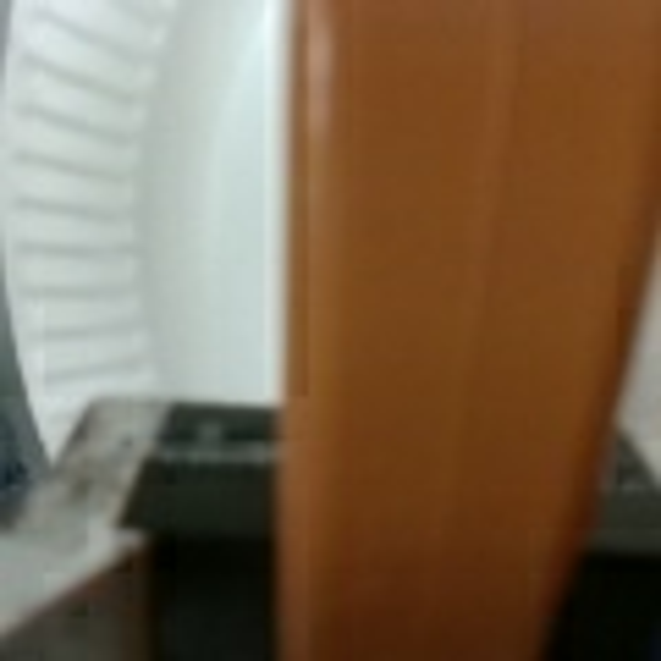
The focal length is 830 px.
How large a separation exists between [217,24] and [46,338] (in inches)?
2.84

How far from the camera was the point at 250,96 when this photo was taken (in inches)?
5.96

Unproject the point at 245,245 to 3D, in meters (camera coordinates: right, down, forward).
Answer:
(-0.022, -0.021, 0.160)

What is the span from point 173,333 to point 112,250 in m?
0.020

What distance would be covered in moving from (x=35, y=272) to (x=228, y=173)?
0.153ft

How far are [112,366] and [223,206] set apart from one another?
1.62 inches

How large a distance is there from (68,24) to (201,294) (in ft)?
0.175

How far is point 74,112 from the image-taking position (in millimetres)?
158

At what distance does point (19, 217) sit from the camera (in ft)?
0.553

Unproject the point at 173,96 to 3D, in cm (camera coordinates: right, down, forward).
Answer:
(-3.4, -4.8, 15.5)

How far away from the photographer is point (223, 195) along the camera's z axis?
159 millimetres

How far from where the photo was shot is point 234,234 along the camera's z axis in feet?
0.525

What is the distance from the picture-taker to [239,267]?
0.529 ft

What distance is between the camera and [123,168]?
0.161 m

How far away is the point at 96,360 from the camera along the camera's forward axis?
17.2 cm

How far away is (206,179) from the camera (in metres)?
0.159

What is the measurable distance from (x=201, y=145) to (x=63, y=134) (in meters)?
0.027

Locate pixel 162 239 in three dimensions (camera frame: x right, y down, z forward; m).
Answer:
(-0.038, -0.023, 0.164)
